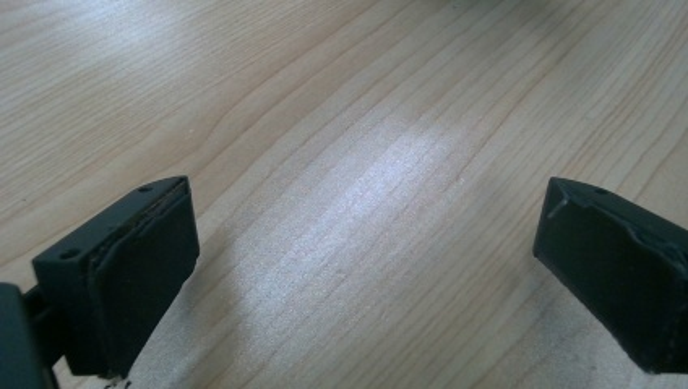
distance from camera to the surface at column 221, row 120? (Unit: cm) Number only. 12.5
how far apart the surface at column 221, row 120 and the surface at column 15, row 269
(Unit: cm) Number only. 7.5
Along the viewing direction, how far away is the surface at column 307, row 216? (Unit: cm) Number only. 11.0
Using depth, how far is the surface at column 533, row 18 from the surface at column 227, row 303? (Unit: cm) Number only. 16.5
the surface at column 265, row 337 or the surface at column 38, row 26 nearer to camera surface at column 265, row 337
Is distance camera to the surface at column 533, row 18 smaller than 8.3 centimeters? no
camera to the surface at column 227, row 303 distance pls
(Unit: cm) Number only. 9.9
